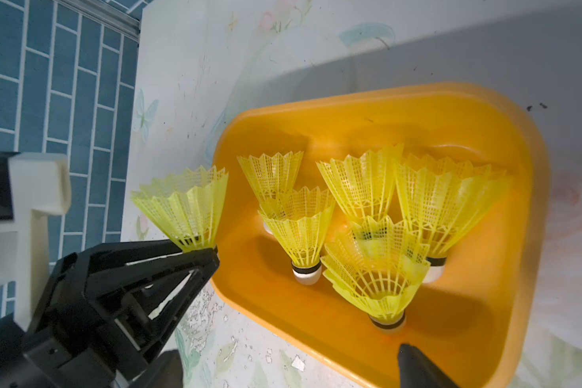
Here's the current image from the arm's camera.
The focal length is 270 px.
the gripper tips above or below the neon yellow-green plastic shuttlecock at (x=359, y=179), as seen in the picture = below
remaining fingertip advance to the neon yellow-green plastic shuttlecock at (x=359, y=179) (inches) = 4.5
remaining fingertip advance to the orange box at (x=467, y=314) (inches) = 2.8
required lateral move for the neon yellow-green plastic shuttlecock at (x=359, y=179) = right
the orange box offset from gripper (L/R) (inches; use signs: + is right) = 4.9
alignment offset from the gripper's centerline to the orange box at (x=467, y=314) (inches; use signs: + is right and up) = (4.9, -2.1)
